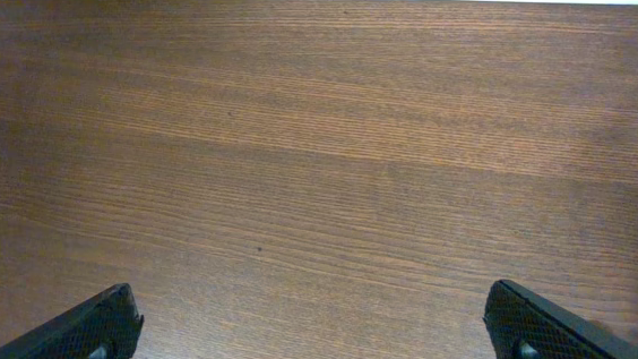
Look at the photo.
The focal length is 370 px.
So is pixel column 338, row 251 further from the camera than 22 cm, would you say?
yes

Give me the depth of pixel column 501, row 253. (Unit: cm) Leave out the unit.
29.7

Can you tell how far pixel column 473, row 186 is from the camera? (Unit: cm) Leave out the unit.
30.6

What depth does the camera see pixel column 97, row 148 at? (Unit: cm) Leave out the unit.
36.9

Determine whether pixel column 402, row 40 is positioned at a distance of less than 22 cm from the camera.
no

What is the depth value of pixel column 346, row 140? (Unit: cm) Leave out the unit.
32.8

